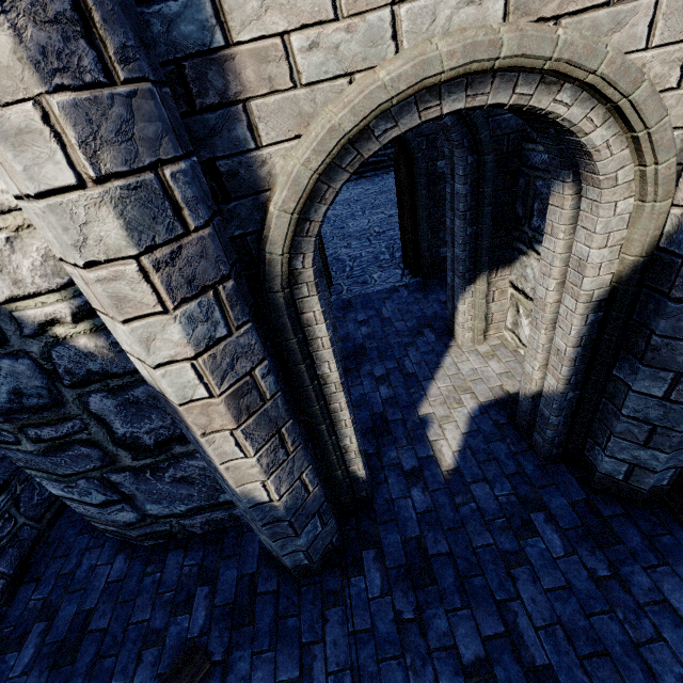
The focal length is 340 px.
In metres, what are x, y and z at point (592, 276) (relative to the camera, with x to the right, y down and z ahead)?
(1.60, -0.41, 2.17)

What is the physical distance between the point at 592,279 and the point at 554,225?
49cm

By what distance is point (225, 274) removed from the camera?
1535mm

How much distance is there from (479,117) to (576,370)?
2.49 meters

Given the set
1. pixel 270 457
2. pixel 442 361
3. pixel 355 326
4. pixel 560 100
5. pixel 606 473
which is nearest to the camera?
pixel 560 100

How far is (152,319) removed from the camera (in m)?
1.40

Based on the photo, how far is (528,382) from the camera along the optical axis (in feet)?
10.8

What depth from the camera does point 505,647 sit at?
235cm

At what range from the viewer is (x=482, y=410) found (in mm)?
3963

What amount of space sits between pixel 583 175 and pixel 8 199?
3.00m

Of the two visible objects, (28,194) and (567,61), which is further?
(567,61)

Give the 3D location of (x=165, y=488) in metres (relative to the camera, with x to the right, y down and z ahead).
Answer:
(-1.52, 1.27, 2.96)

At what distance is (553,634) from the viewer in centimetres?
235

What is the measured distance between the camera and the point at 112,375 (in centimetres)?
223

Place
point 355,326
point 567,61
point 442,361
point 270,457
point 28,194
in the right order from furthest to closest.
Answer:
1. point 355,326
2. point 442,361
3. point 270,457
4. point 567,61
5. point 28,194

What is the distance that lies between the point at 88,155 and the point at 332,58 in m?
1.02

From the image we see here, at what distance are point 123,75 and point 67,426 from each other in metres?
2.35

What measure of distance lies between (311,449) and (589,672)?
7.44 ft

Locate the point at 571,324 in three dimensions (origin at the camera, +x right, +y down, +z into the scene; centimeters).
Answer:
(164, -12, 244)

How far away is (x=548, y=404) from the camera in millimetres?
2986

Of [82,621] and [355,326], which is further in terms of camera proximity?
[355,326]

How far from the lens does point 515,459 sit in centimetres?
341
